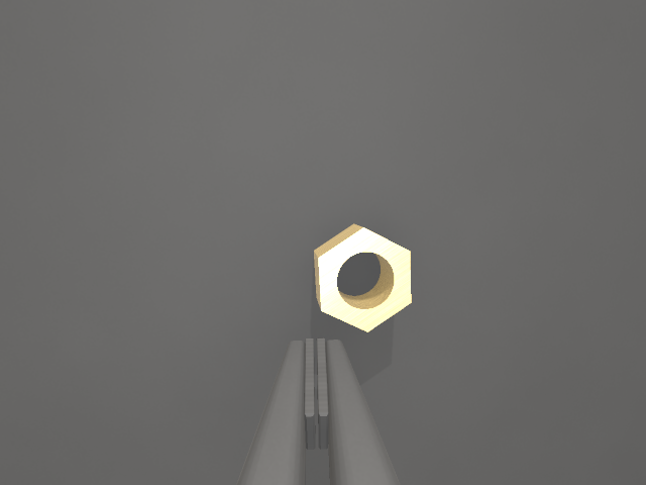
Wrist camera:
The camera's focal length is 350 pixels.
does the nut fall within 1 cm of gripper tips
=> nope
Left or right of the gripper: the spot at pixel (188, 255)? Answer in a sentence.
=> In the photo, the spot at pixel (188, 255) is found to the left of the gripper.
What lateral offset separates the spot at pixel (127, 232) from the gripper's fingertips? Answer in centimeters. Answer in a sentence.
=> The TCP must translate sideways to align with the spot at pixel (127, 232), by 5.3 cm left.
What is the remaining forward travel for the fingers to reach the spot at pixel (127, 232)? Answer in centimeters. Answer in a sentence.
=> In the gripper's forward direction, the gap from the tips to the spot at pixel (127, 232) measures 1.9 cm.
